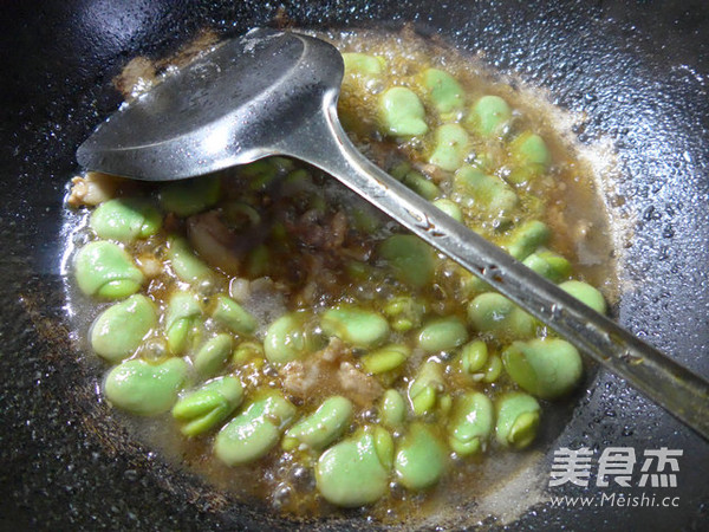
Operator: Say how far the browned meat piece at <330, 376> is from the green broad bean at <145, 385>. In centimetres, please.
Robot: 5.4
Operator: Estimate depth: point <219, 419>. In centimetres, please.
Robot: 28.4
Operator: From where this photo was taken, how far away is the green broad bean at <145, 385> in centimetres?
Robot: 28.8
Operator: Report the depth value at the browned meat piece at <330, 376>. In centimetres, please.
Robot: 29.1
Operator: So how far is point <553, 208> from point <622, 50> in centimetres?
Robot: 7.0
